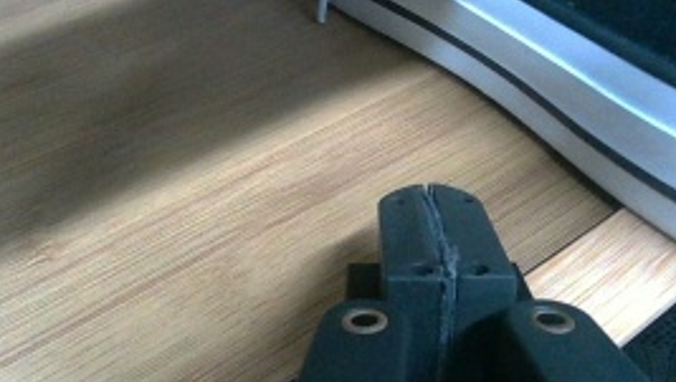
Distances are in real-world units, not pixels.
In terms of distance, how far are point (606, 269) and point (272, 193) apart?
0.073 meters

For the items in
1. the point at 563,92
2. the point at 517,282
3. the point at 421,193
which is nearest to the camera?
the point at 517,282

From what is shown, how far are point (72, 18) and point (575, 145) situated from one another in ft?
0.504

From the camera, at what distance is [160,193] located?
13.1 centimetres

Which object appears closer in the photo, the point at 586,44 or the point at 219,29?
the point at 586,44

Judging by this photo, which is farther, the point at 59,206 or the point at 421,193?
the point at 59,206

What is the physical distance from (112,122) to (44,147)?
1.7 cm

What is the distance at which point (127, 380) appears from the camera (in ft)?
0.334

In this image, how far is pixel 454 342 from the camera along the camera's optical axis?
0.251ft

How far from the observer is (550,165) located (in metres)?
0.127

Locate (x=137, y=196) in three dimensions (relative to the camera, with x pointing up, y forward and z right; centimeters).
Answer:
(-0.1, 13.1, -4.6)

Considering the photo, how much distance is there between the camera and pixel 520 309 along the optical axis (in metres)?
0.072

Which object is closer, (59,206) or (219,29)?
(59,206)

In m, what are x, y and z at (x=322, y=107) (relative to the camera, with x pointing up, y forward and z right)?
(0.022, 0.146, -0.004)

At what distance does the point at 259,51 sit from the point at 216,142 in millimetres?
37

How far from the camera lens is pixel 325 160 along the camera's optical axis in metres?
0.133

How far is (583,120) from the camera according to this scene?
116mm

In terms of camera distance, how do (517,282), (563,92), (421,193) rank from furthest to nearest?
1. (563,92)
2. (421,193)
3. (517,282)

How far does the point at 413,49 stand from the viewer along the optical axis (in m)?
0.155

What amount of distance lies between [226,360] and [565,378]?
65 millimetres

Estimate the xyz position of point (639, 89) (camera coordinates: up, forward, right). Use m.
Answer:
(0.020, 0.105, 0.059)

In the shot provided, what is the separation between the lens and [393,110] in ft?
0.470

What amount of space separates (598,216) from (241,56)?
0.344 feet
